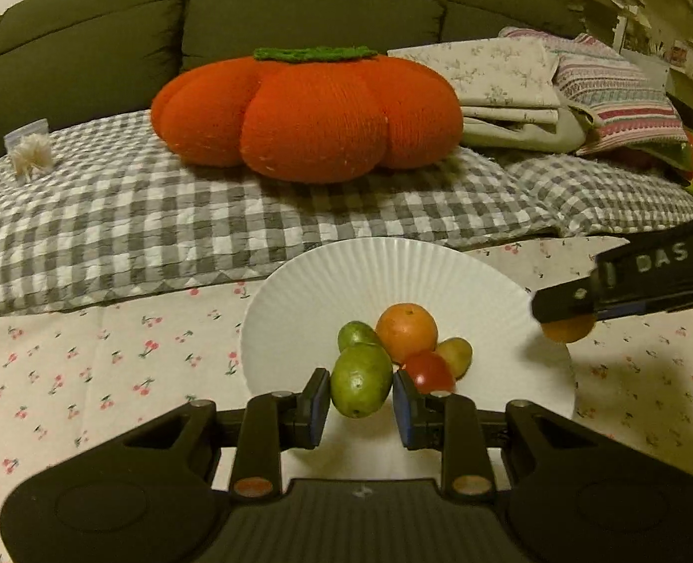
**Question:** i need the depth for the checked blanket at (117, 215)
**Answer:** 0.289 m.

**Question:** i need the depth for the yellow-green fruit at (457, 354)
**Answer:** 0.228 m.

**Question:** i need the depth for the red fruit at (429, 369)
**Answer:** 0.210 m.

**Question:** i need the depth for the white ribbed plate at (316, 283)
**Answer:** 0.265 m.

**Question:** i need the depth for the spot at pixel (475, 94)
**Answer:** 0.502 m.

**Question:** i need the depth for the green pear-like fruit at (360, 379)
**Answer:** 0.144 m.

